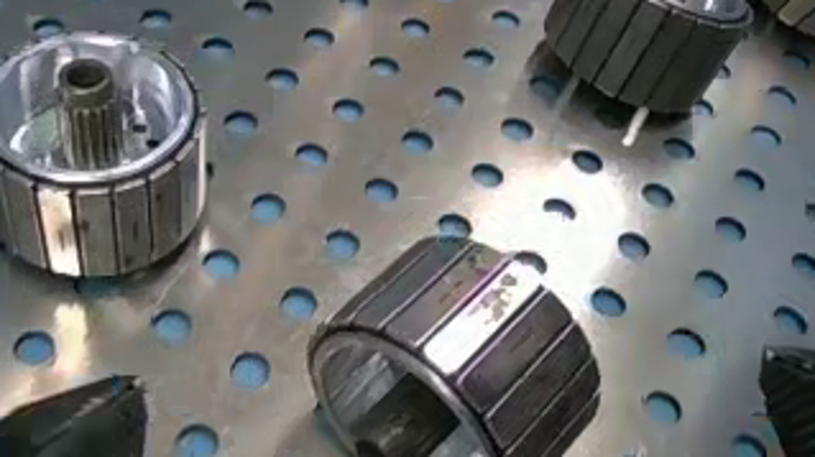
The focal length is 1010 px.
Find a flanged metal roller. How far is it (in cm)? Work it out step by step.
Location: (88, 123)
Edge pixels: (86, 33), (94, 273)
Size in pixels = sqrt((94 - 86)^2 + (273 - 33)^2) = 240 px
Actual size: about 3.9 cm
Distance = focal length * actual size / size in pixels = 1010 * 3.9 / 240 = 16.4 cm
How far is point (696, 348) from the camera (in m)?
0.176
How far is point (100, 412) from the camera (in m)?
0.092
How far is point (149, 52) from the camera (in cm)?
16.5
